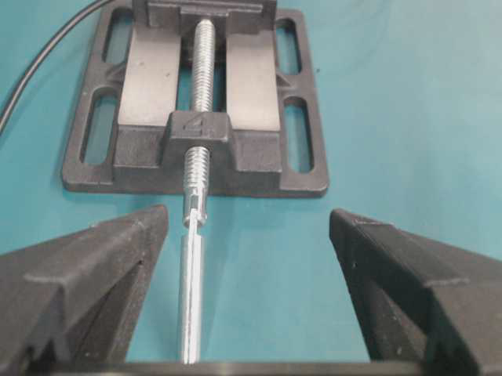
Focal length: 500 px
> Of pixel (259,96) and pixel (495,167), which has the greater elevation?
pixel (259,96)
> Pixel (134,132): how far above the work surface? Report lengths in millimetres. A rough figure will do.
28
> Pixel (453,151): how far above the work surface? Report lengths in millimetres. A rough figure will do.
0
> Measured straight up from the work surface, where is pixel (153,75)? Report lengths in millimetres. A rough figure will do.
28
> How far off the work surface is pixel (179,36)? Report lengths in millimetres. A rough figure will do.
29
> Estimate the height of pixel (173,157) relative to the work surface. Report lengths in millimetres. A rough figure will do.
35
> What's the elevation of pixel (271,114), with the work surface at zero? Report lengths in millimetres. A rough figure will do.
28
